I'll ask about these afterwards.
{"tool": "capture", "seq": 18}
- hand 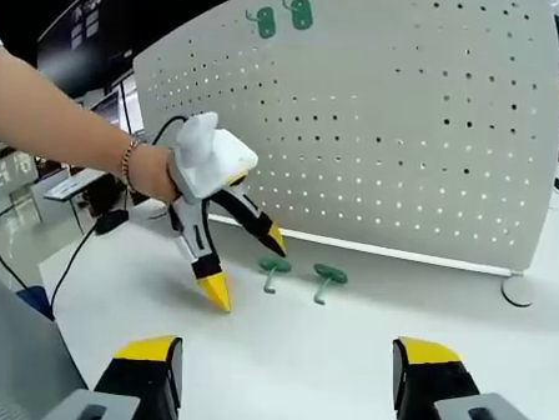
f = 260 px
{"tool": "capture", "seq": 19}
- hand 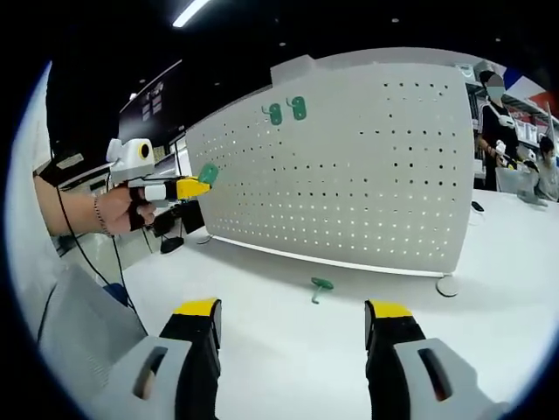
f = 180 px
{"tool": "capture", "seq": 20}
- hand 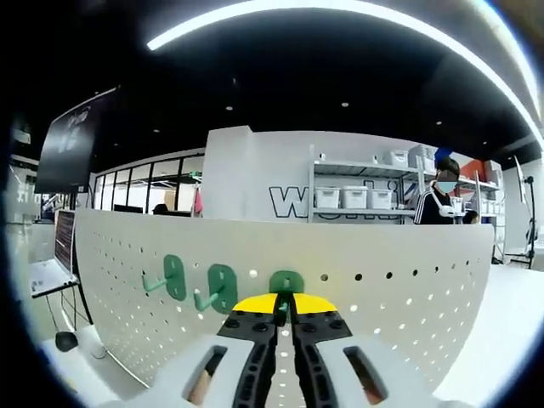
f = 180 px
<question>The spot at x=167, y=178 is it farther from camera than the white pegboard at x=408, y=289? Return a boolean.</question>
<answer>true</answer>
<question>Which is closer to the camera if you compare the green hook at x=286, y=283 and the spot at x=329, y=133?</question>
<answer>The green hook at x=286, y=283, I think.</answer>
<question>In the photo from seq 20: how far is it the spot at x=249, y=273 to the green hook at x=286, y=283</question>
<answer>They're about 1.1 inches apart.</answer>
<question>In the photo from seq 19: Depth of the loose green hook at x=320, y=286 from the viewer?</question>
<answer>It's roughly 12.5 inches from the lens.</answer>
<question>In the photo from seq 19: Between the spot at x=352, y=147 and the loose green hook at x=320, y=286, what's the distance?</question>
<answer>About 9.8 inches, straight-line.</answer>
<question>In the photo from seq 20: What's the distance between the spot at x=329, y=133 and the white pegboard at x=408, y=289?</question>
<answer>About 114.0 inches.</answer>
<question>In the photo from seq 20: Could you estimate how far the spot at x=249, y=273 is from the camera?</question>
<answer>Estimated at 5.0 inches.</answer>
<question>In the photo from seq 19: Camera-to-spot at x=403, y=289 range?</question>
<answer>I'd say 10.4 inches.</answer>
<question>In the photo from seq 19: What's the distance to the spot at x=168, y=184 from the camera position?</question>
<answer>Its depth is about 8.4 inches.</answer>
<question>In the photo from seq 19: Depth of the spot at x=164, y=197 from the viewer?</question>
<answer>About 8.4 inches.</answer>
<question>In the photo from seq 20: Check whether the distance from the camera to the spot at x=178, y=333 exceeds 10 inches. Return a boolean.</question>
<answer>false</answer>
